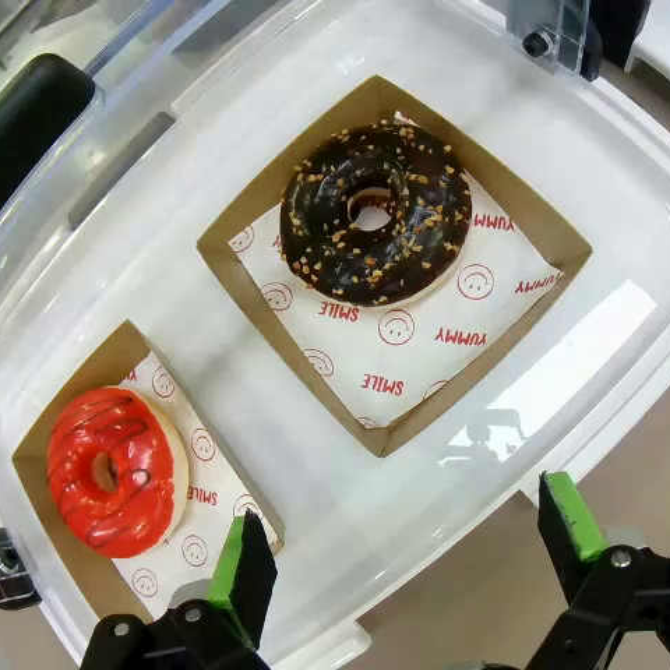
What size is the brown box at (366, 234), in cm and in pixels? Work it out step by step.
Actual size ≈ 14.7 cm
Opposite edges: (282, 151), (495, 363)
Size in pixels = √((495 − 282)² + (363 − 151)²) = 301 px
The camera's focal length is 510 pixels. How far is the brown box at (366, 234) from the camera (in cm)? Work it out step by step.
Distance from the camera = focal length × actual size ÷ size in pixels = 510 × 14.7 ÷ 301 = 24.9 cm
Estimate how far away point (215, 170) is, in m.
0.285
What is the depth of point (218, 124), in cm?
28.9
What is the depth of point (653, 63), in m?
0.215
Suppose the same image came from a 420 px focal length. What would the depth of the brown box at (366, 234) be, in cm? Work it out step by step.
Distance from the camera = focal length × actual size ÷ size in pixels = 420 × 14.7 ÷ 301 = 20.5 cm
